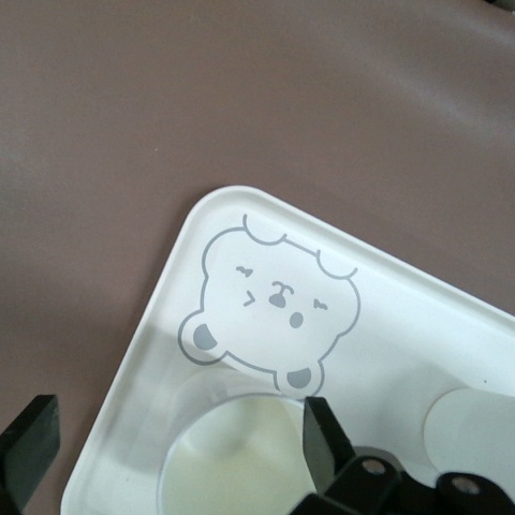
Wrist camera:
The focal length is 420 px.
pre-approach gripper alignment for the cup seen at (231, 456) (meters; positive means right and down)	[0.024, 0.052]
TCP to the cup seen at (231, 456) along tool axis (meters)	0.063
